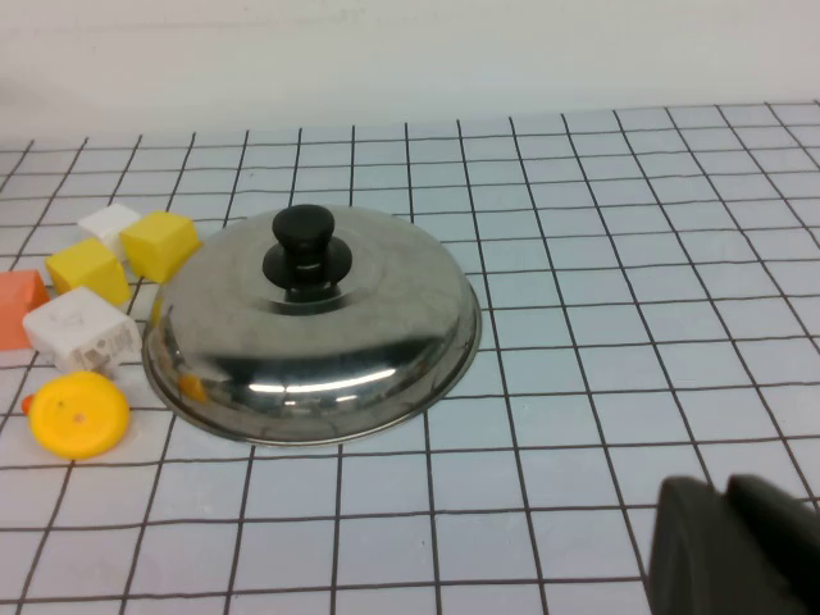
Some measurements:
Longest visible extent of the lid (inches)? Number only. 8.2
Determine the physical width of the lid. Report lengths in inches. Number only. 5.7
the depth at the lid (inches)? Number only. 17.1
